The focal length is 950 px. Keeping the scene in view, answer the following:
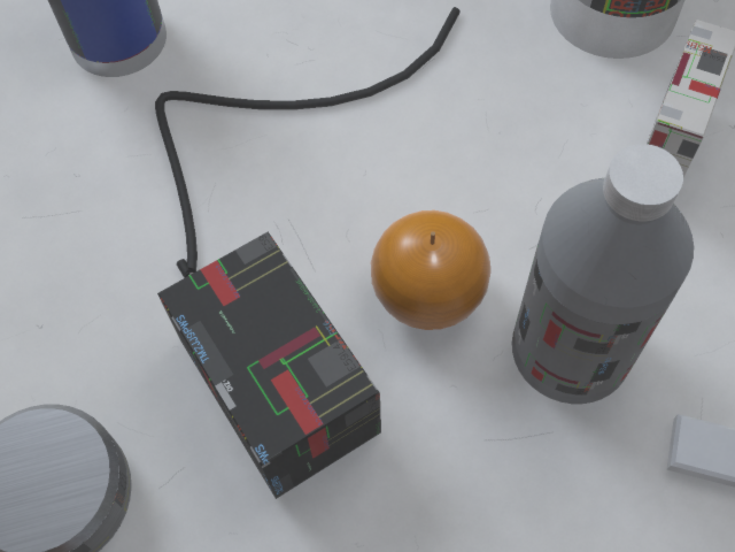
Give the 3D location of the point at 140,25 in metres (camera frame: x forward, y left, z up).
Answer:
(0.630, 0.152, 0.167)

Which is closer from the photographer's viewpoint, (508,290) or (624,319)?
(624,319)

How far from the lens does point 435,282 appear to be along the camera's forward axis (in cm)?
51.3

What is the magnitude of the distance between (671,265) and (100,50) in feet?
1.329

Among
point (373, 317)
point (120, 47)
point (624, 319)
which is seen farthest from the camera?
point (120, 47)

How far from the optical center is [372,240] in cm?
59.2

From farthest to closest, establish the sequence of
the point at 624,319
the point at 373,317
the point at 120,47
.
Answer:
the point at 120,47, the point at 373,317, the point at 624,319

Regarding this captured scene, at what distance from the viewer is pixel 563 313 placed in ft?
1.489

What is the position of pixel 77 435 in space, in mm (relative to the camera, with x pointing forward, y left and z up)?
(501, 155, -85)

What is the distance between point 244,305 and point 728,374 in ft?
0.915

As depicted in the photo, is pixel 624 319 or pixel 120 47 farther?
pixel 120 47

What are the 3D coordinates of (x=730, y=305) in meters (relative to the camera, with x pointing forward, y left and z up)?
(0.566, -0.215, -0.017)

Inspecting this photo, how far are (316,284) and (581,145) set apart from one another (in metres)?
0.198

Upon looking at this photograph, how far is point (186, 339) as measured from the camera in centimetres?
49.2

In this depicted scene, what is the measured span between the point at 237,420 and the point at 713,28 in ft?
1.185

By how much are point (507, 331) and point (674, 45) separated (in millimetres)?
250

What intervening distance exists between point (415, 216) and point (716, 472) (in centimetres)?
21.1

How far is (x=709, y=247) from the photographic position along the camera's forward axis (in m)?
0.584

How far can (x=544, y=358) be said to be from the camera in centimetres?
50.5

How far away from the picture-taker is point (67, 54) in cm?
66.8

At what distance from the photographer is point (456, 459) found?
527 millimetres

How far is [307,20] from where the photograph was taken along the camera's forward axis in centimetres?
67.7
